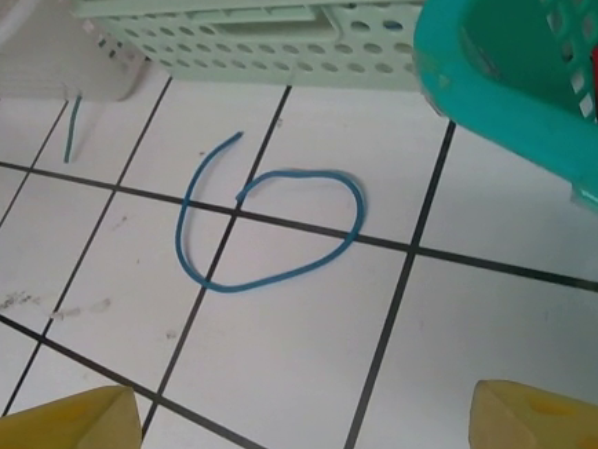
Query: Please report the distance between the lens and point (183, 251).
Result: 29.3 cm
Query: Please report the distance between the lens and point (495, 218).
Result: 22.3 cm
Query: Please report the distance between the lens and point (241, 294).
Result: 26.5 cm
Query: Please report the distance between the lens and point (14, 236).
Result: 37.0 cm
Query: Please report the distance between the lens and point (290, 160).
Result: 28.6 cm
